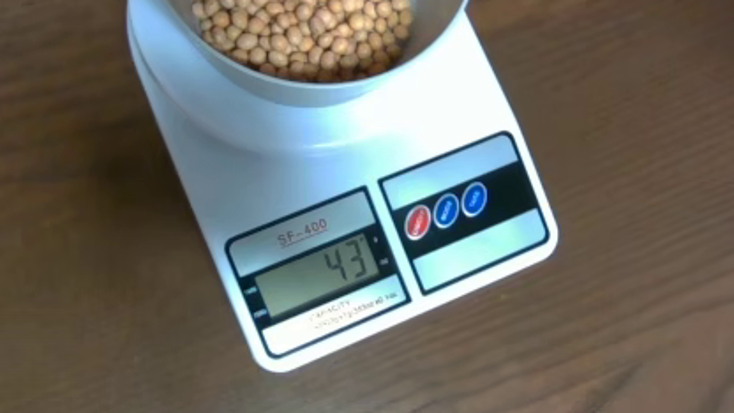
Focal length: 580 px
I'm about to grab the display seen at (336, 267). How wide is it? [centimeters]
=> approximately 1.9 centimeters
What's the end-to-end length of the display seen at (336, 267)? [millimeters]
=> approximately 51 millimeters
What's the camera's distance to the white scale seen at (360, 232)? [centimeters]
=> approximately 25.3 centimeters
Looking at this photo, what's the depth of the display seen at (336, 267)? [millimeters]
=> approximately 251 millimeters
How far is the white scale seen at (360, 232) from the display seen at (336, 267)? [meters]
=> approximately 0.019 meters
